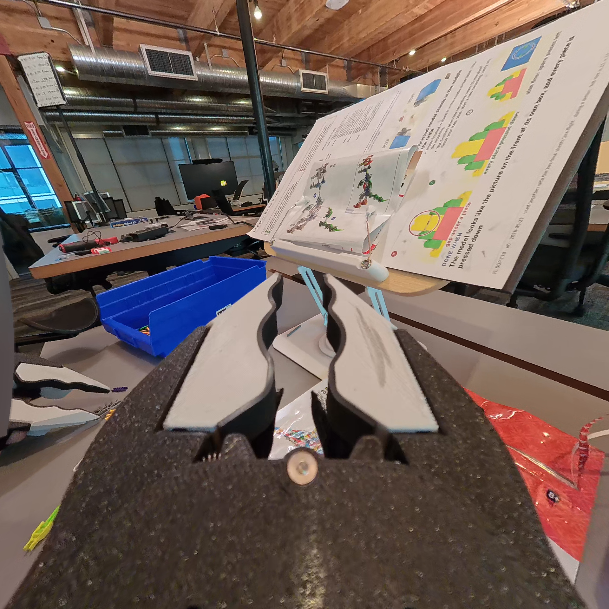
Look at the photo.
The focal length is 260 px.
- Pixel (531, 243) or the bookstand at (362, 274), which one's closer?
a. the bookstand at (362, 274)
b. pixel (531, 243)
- b
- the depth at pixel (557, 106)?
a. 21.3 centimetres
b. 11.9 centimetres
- a
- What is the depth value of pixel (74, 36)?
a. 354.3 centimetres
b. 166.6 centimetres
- a
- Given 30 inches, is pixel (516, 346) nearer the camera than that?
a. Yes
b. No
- a
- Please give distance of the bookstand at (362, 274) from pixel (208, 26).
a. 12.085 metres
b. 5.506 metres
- b
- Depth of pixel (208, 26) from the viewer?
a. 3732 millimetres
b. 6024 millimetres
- a
